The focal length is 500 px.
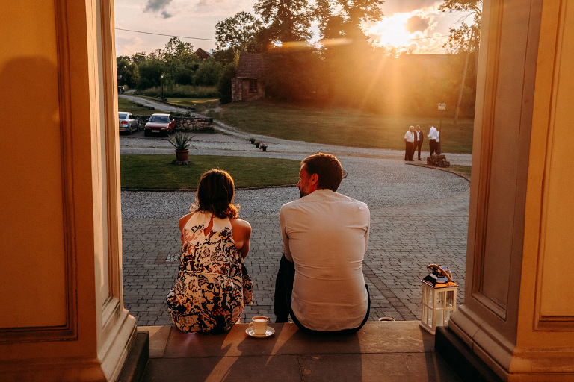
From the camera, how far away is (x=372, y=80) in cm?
5094

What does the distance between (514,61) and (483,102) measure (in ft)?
1.05

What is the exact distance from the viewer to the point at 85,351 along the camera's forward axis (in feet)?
7.71

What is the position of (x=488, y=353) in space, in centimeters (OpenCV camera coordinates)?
(107, 86, 267)

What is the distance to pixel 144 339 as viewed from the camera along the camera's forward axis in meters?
2.99

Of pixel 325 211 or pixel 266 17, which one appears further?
pixel 266 17

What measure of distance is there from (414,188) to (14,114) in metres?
14.0

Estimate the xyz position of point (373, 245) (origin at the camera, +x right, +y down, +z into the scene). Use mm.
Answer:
(1460, 929, 8500)

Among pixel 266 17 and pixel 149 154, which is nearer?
pixel 149 154

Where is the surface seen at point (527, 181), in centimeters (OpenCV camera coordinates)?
(113, -4, 237)

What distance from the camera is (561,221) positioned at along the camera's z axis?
246 centimetres

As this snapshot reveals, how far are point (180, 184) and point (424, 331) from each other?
1129 centimetres

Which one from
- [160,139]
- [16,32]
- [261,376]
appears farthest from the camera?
[160,139]

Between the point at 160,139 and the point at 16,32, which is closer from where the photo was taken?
the point at 16,32

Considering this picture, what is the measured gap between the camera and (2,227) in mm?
2240

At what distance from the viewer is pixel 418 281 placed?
660cm

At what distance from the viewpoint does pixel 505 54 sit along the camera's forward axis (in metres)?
2.64

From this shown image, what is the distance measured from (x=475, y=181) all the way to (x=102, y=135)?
209 cm

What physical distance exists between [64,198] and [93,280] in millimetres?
404

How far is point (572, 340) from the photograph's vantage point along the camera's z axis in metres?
2.57

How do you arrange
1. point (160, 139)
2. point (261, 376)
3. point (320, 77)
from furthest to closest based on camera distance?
point (320, 77), point (160, 139), point (261, 376)

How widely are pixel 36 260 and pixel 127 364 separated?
2.56ft

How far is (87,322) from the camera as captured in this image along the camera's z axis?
2.33 metres
